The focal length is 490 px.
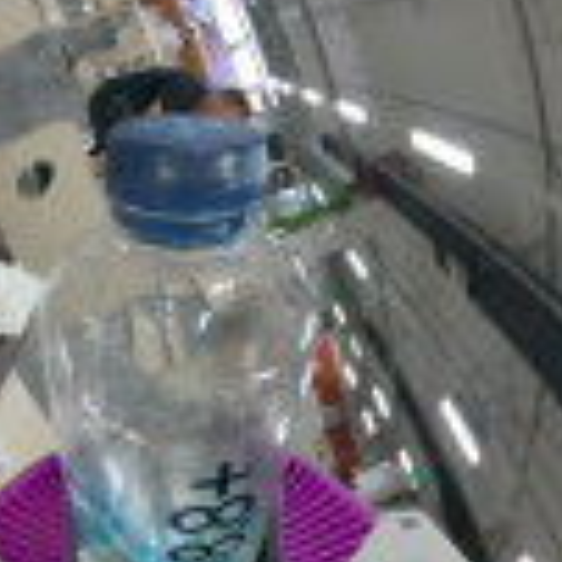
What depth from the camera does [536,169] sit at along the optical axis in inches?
135.29

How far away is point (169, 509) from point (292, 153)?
27.933ft

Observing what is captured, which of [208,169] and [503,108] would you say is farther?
[503,108]

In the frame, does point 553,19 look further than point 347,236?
No

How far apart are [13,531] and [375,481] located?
28.480 feet

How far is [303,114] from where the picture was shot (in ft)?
26.37

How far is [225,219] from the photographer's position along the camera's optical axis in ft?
0.27

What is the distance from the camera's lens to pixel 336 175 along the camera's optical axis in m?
8.32

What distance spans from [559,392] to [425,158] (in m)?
3.46

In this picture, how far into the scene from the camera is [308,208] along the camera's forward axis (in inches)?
290.56

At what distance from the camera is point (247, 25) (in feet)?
22.90

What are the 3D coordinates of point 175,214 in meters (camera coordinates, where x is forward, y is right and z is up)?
(0.080, -0.018, 0.011)

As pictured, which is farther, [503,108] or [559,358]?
[503,108]

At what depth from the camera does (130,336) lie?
0.267 ft

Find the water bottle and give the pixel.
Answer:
(175, 397)

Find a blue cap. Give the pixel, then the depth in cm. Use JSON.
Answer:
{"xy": [180, 180], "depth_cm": 7.8}

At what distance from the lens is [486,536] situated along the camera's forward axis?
19.052 ft

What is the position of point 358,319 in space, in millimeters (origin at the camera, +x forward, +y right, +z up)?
(8864, 1452, -710)

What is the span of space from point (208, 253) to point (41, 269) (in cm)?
69.4
